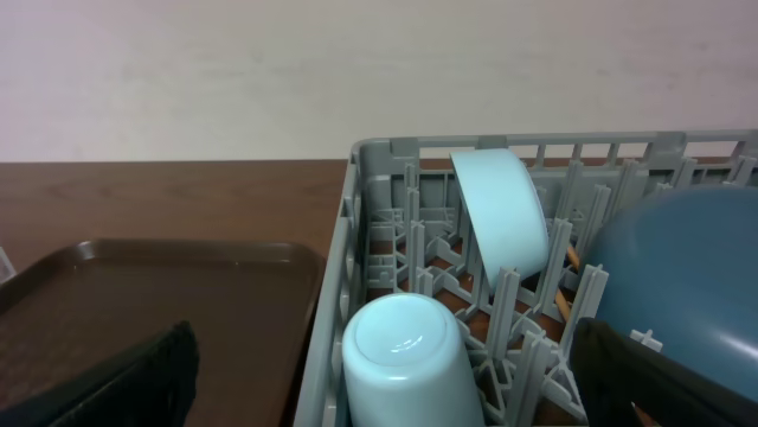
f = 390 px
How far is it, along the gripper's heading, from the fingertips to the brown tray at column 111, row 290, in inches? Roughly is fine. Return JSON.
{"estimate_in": 9}

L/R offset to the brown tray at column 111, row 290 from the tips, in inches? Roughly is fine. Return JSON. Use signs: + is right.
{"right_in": -10}

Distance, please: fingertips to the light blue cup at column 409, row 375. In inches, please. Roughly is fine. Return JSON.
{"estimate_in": 3}

